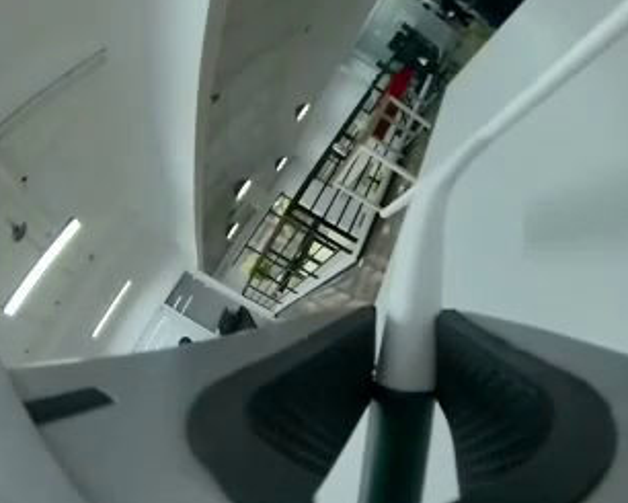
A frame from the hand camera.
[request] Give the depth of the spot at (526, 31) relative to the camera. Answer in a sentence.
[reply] The scene depth at the spot at (526, 31) is 359 mm.
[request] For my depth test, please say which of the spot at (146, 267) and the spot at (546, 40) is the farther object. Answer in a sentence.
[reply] Of the two, the spot at (146, 267) and the spot at (546, 40), the farther is the spot at (146, 267).
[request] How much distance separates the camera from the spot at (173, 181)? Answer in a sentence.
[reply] In this image, the depth of the spot at (173, 181) is roughly 4262 mm.
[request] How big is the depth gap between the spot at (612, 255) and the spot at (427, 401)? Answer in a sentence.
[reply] Seen from the camera, the spot at (612, 255) lies further off than the spot at (427, 401) by about 23 mm.
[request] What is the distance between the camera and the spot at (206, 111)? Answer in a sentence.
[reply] Measured from the camera, the spot at (206, 111) is 2815 mm away.
